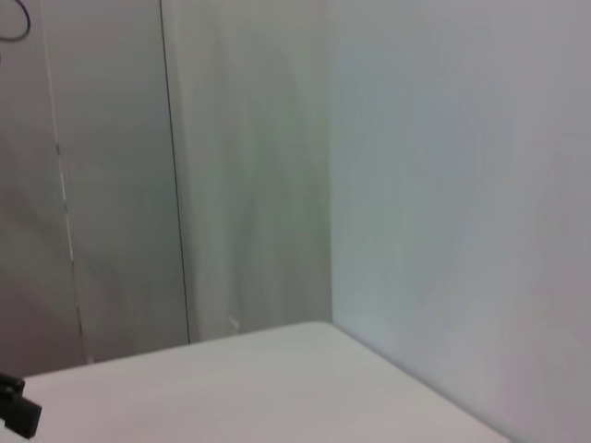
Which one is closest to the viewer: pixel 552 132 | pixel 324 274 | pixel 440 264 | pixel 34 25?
pixel 552 132

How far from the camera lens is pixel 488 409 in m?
0.559

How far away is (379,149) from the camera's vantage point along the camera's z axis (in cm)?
67.2

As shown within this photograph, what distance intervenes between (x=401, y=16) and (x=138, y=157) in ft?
3.152

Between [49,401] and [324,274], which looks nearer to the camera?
[49,401]

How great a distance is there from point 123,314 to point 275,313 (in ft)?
2.116

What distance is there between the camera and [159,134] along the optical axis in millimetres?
1415

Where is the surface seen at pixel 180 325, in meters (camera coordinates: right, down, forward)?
(-0.340, 0.287, 1.570)

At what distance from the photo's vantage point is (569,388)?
1.533 feet

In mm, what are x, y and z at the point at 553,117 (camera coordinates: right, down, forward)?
(198, -83, 444)

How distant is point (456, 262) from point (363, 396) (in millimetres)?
185

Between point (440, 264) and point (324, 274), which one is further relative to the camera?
point (324, 274)

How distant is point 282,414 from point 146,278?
0.991 m

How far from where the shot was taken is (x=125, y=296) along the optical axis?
58.79 inches

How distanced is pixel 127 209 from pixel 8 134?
1.038 ft

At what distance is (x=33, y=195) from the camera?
1.339 metres

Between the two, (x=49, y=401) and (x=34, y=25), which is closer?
(x=49, y=401)

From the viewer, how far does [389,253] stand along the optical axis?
683 mm

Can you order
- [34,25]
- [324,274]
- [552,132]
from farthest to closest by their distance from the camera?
[34,25], [324,274], [552,132]

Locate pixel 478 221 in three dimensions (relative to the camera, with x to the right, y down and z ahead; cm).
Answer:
(17.0, -0.1, 53.9)

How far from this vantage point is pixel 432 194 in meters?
0.596

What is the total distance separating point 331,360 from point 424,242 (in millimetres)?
211

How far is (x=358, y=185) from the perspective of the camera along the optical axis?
724 millimetres
